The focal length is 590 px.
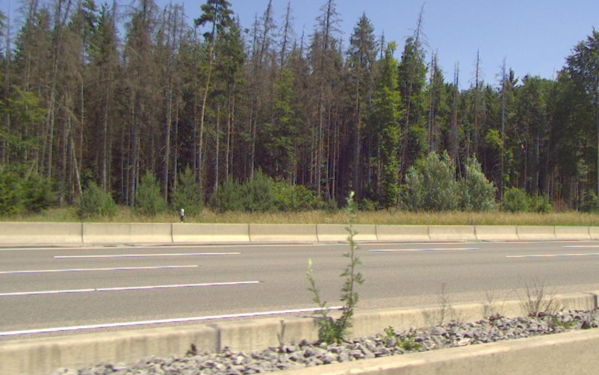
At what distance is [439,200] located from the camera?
5462 centimetres

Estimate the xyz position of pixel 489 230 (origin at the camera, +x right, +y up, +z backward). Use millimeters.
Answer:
(10951, -2398, -34059)

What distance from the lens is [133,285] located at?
10.9 m

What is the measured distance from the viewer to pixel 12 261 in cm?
1504

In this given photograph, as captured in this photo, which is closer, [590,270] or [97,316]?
[97,316]

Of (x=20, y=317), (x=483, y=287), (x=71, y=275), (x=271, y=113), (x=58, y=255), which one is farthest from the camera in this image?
(x=271, y=113)

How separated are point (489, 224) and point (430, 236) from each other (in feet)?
16.6

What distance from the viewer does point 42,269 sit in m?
13.3

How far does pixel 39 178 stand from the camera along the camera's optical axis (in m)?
44.1

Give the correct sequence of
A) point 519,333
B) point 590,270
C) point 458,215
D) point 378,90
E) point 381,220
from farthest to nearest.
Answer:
point 378,90, point 458,215, point 381,220, point 590,270, point 519,333

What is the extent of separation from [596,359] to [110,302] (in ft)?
24.0

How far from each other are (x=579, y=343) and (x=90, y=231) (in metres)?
21.9

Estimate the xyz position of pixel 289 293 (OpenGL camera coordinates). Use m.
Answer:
(-0.16, -1.75, -10.13)

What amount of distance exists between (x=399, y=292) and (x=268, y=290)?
238 centimetres

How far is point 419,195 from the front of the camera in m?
55.3

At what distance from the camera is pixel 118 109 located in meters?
73.5

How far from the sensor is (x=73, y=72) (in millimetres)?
55589

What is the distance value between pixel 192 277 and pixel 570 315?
359 inches

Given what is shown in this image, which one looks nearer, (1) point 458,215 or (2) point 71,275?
(2) point 71,275

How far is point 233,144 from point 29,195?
3844 centimetres

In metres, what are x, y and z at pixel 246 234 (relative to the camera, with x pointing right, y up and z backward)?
(-2.33, -1.97, -26.16)

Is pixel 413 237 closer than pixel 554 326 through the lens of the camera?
No

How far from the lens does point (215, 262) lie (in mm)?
15697
